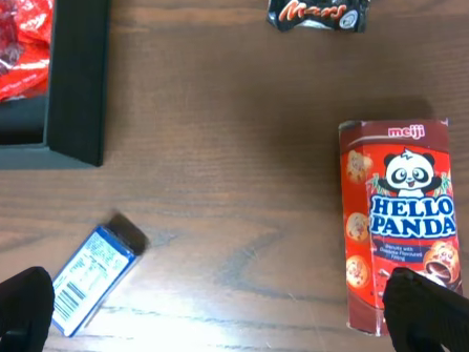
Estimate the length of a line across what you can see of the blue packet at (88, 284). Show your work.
Physical span ≈ 3.8 cm
Edge pixels: (65, 266), (104, 297)
Span in pixels = √((104 − 65)² + (297 − 266)²) = 50 px
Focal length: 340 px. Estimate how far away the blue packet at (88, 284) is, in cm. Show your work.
Depth = focal length × physical span ÷ span in pixels = 340 × 3.8 ÷ 50 = 25.8 cm
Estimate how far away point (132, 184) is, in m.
0.28
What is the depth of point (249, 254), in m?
0.27
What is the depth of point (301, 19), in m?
0.28
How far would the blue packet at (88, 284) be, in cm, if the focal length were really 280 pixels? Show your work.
Depth = focal length × physical span ÷ span in pixels = 280 × 3.8 ÷ 50 = 21.3 cm
